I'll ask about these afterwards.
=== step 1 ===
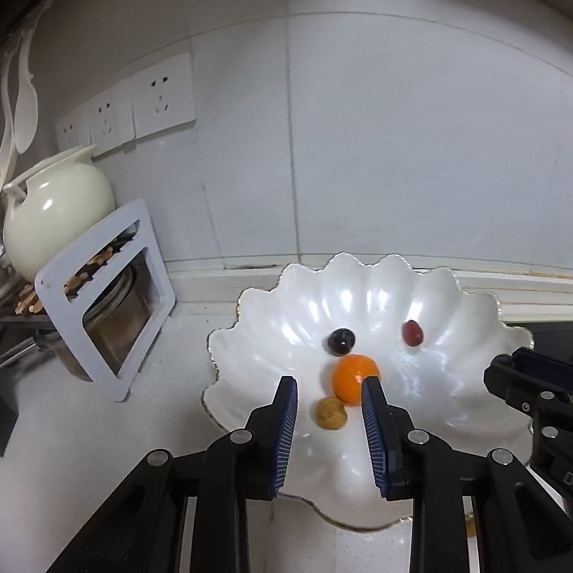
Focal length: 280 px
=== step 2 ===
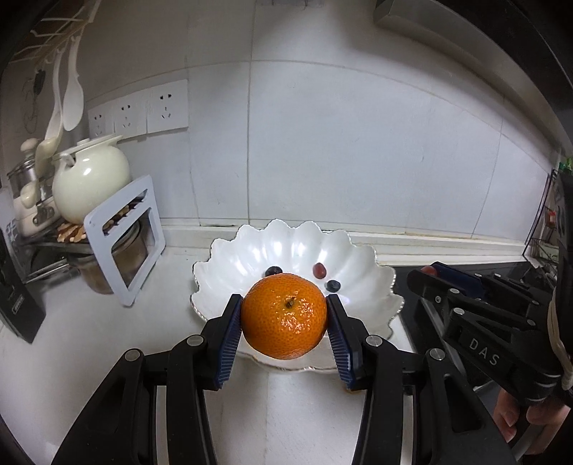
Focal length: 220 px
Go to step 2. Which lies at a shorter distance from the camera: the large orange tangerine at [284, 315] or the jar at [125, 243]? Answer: The large orange tangerine is the nearer one.
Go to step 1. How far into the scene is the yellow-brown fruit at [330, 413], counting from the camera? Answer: It's 212 mm away.
